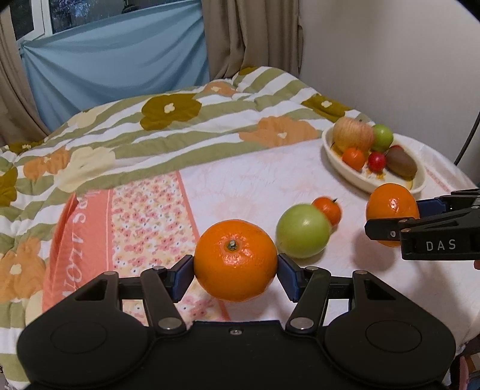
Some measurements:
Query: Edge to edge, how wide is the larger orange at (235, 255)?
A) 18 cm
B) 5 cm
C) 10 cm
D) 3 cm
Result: B)
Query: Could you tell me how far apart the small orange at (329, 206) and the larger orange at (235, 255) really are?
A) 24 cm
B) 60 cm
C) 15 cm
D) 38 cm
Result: C)
